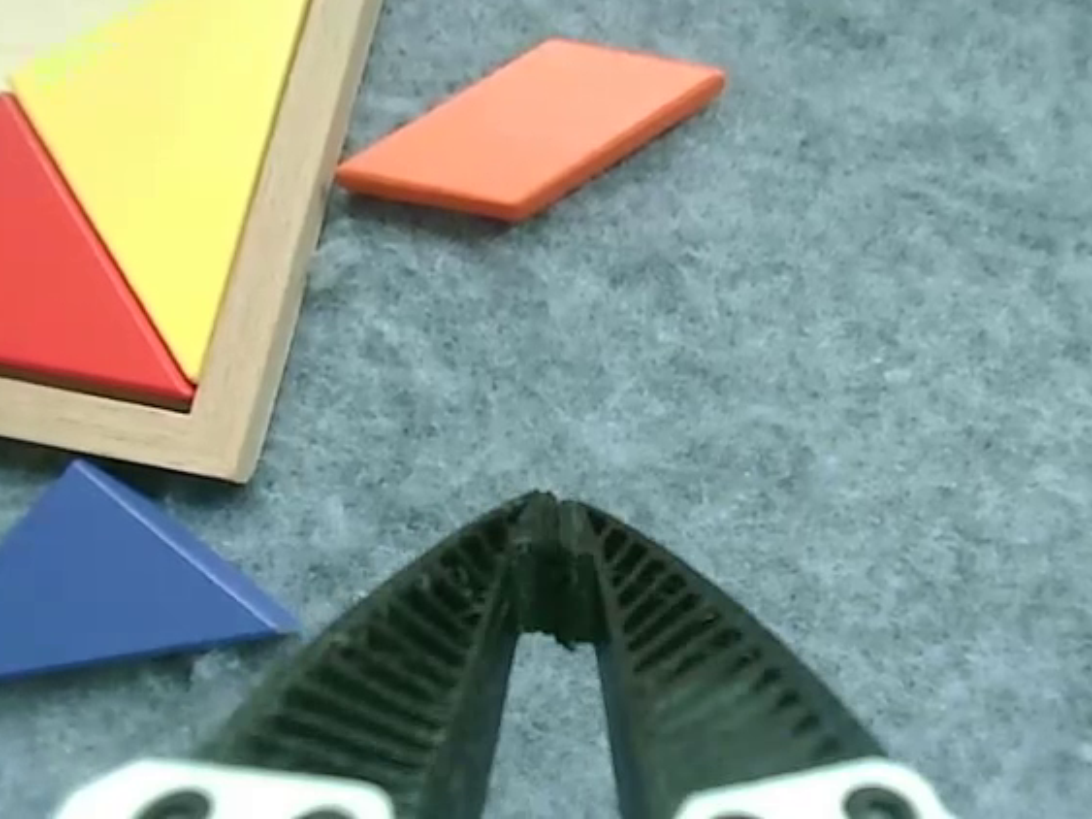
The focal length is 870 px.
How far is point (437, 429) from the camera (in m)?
0.159
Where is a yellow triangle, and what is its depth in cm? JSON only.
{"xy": [156, 105], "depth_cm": 16.0}
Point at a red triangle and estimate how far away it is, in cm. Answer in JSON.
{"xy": [61, 319], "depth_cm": 15.0}
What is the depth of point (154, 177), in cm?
15.7
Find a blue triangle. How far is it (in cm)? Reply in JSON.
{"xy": [99, 581], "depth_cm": 14.3}
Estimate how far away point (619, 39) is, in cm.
17.7
